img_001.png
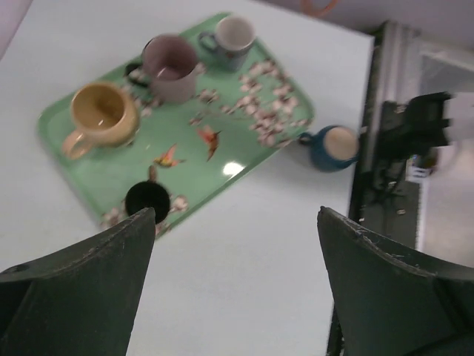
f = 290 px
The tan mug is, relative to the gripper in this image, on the left.
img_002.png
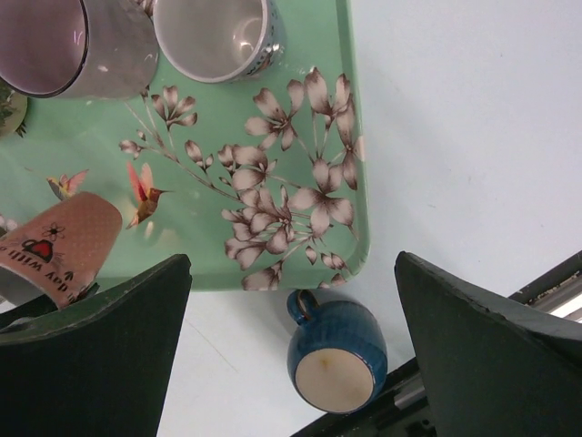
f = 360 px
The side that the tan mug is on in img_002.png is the left.
